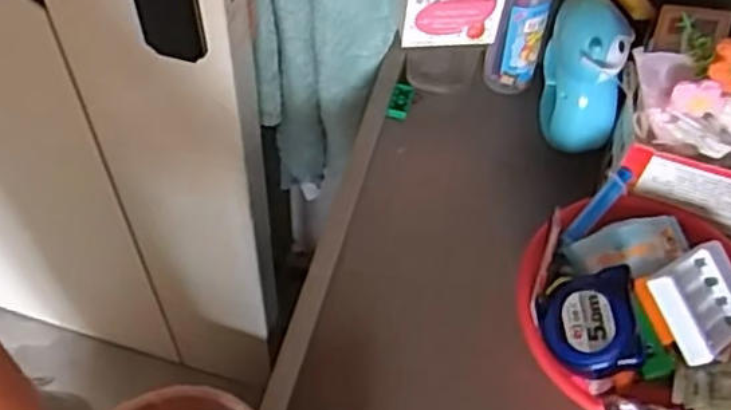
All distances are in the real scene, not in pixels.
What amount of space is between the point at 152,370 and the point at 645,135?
892 millimetres

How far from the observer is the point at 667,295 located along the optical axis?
0.551 metres

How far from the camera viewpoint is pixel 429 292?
2.202 feet

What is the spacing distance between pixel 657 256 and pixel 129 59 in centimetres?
42.6

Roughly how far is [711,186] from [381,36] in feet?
0.970

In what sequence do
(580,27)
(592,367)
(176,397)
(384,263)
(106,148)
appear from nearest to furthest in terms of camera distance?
(592,367) → (580,27) → (384,263) → (106,148) → (176,397)

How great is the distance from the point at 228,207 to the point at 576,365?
36.7 centimetres

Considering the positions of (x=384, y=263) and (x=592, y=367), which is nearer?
(x=592, y=367)

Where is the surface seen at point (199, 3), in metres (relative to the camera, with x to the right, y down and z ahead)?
(-0.117, -0.142, 0.561)

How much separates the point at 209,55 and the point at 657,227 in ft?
1.156

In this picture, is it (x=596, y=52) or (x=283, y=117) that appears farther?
(x=283, y=117)

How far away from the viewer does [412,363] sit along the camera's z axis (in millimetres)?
642

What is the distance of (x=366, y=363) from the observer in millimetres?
640

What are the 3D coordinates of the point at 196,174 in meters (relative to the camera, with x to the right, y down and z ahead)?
(-0.156, -0.028, 0.749)

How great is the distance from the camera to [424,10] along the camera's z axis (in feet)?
2.052

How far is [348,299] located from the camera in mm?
665

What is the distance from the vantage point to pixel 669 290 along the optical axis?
54.9 cm

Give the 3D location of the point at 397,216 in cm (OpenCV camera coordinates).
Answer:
(2.7, 0.9, 69.8)

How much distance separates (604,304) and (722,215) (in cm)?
13.6

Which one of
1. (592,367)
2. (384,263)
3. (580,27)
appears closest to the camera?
(592,367)

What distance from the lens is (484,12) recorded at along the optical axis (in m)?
0.633

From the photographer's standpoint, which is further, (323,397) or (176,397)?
(176,397)

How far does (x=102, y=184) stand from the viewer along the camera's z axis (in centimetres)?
81.0
